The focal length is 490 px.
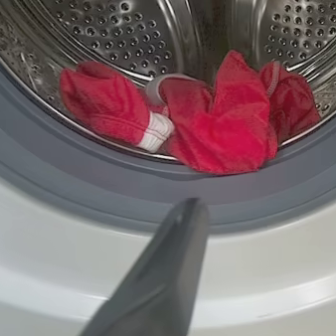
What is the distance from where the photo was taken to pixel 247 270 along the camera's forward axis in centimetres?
37.5

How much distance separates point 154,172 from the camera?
37.3cm

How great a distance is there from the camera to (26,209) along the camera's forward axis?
0.35 m

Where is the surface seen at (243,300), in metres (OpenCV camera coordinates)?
(0.059, 0.104, 0.385)

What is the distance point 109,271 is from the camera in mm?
382

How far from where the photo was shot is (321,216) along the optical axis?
34.3 centimetres

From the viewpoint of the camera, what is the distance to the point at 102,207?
0.35 meters

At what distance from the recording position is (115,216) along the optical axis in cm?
35.1

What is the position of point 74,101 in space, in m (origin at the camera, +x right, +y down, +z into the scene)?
(-0.067, -0.050, 0.388)

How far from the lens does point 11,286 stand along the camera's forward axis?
1.231 ft

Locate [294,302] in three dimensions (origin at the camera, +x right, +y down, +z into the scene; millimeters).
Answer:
(97, 105, 372)

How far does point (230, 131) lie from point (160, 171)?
0.193 feet

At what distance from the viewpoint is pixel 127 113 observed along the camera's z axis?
0.38m
